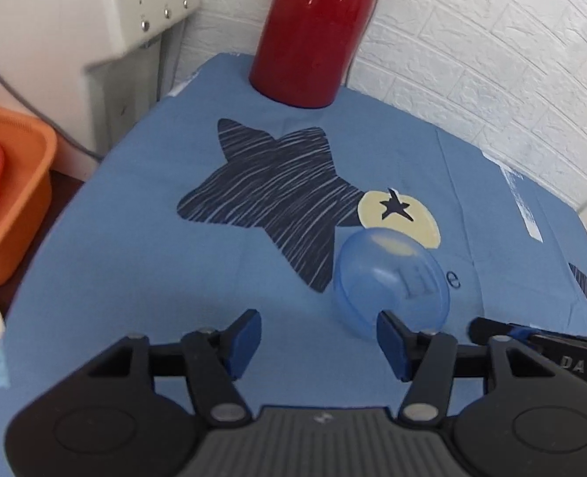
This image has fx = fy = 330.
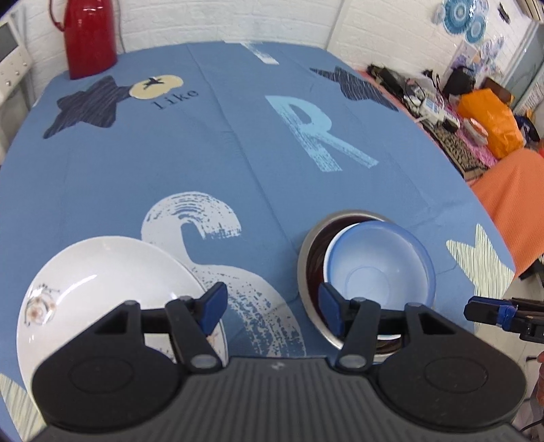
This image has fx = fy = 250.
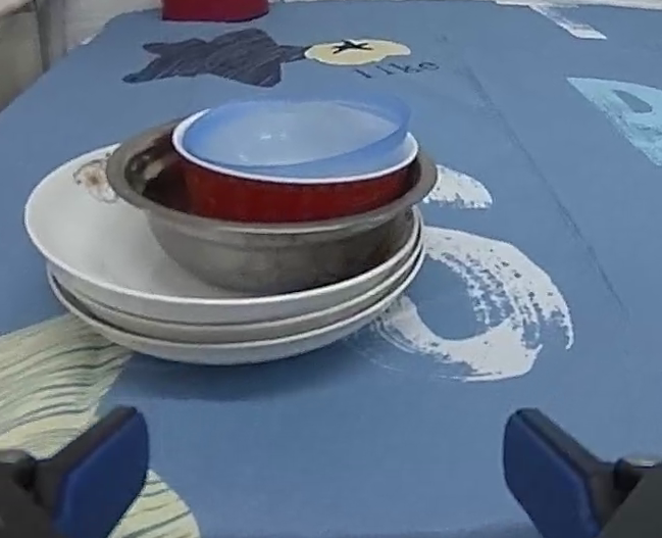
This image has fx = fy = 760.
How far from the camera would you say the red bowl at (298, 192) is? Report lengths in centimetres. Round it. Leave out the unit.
30
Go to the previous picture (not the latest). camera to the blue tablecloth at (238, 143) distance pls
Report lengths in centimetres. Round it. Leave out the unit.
33
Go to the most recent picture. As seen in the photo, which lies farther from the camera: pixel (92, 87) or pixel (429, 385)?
pixel (92, 87)
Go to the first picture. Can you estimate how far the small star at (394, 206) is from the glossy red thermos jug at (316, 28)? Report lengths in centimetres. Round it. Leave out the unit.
25
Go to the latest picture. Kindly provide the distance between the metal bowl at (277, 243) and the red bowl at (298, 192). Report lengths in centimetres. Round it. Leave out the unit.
2
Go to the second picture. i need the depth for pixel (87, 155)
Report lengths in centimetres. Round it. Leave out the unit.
27
